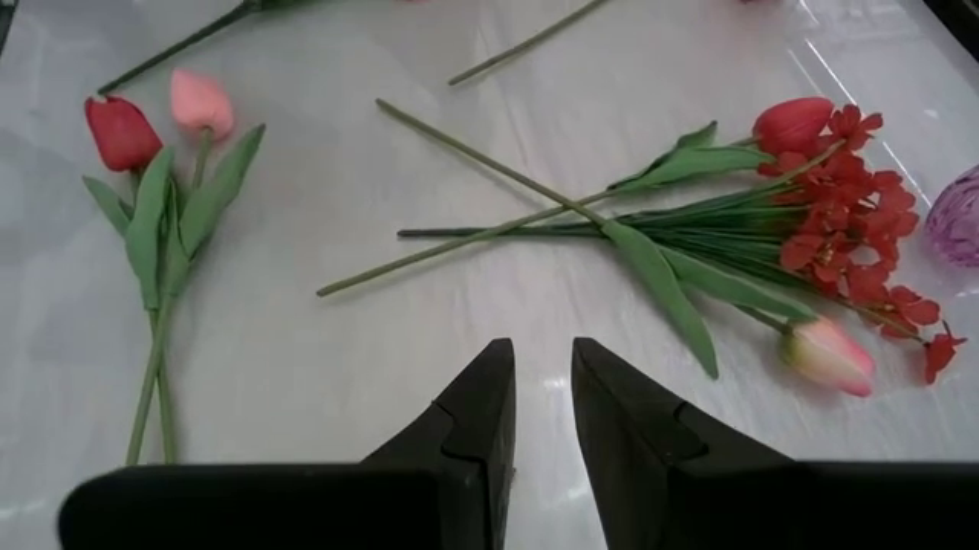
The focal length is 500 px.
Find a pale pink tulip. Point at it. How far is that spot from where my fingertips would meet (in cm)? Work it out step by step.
Where the fingertips would meet: pixel (544, 361), depth ≈ 10.9 cm
Pale pink tulip: pixel (828, 355), depth ≈ 24.0 cm
Forward = object depth − fingertip depth = 24.0 − 10.9 = 13.1 cm
Right of the fingertips ≈ 15.2 cm
Down from the fingertips ≈ 1.9 cm
Distance = √(forward² + right² + down²) = √(13.1² + 15.2² + 1.9²) = 20.2 cm
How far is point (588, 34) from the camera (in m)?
0.381
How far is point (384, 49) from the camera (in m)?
0.365
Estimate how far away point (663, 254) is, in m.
0.275
